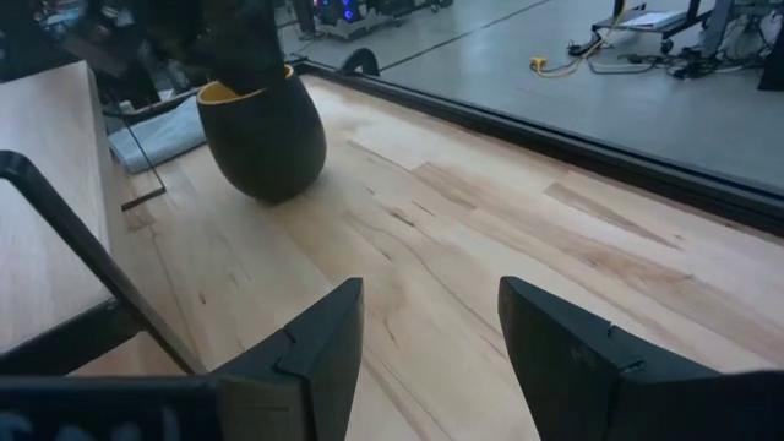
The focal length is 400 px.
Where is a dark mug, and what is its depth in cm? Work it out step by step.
Pixel: (262, 124)
Edges: (211, 152), (320, 120)
Size in the image = sqrt((320 - 211)^2 + (152 - 120)^2) = 114 px
Real size ≈ 10.0 cm
Distance from the camera = focal length * real size / size in the image = 400 * 10.0 / 114 = 35.1 cm
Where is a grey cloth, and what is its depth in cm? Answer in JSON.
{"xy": [169, 134], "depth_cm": 55.1}
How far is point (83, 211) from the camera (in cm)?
12.0
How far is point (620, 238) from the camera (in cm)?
27.2
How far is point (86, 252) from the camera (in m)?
0.080
